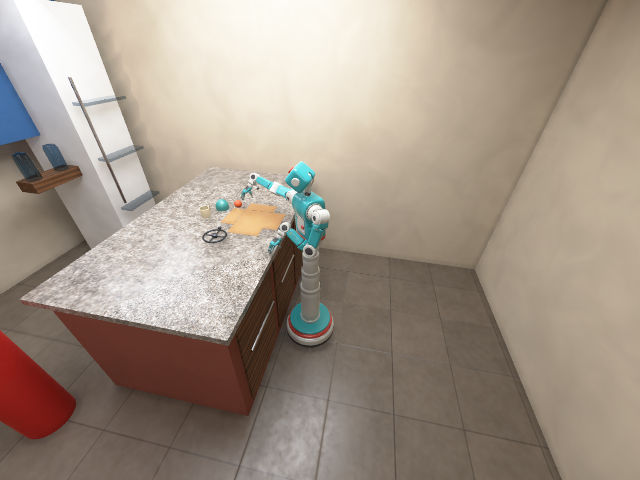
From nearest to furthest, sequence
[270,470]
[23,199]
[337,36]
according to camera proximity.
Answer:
[270,470], [337,36], [23,199]

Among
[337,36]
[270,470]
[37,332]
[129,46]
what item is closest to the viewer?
[270,470]

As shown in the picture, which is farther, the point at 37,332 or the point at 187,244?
the point at 37,332

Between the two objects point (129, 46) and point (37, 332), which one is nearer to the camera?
point (37, 332)

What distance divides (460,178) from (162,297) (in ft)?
8.324

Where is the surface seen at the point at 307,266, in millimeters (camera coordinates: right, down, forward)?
(-86, 183, 1843)

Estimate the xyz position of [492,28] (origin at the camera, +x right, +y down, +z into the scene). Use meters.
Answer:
(1.201, -1.472, 1.861)

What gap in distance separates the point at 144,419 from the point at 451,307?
259.2 cm

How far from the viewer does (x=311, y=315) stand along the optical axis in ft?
6.943

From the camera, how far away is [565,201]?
181.3cm

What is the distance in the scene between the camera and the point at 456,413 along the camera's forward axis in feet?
5.961

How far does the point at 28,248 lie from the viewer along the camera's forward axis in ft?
8.865

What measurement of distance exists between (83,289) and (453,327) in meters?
2.662

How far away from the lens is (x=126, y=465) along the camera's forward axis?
1.544m

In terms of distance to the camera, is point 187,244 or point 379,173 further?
point 379,173

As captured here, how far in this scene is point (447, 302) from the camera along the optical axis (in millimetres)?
2616

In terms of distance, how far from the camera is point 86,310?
1.275 metres

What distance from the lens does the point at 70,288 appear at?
1.384 m

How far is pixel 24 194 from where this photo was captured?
2611mm

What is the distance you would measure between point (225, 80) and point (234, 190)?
98.8 centimetres

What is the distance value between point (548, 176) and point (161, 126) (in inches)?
137.75

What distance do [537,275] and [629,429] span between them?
988mm

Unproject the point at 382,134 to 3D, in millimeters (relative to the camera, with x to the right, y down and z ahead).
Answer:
(559, -944, 2392)
